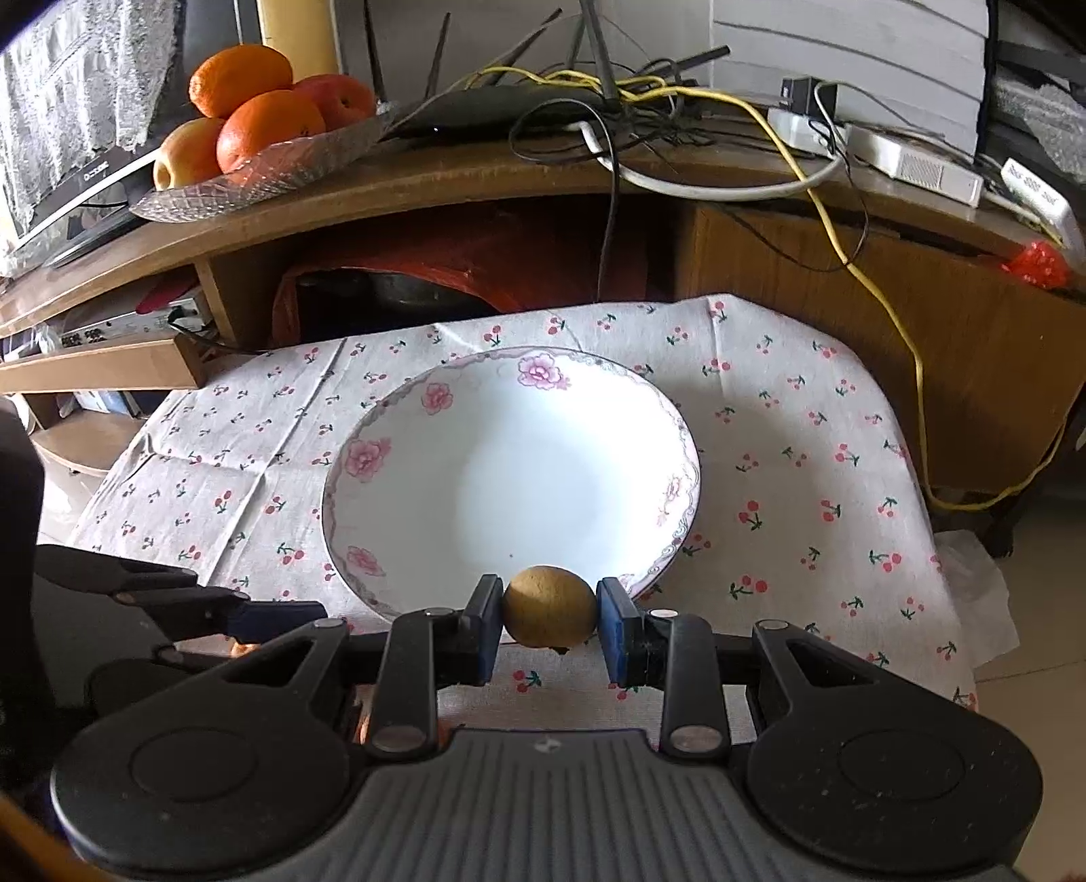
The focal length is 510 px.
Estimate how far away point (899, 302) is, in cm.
29.5
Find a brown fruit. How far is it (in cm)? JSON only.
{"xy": [550, 606], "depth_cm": 13.2}
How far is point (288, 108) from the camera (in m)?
0.252
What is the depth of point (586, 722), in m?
0.189
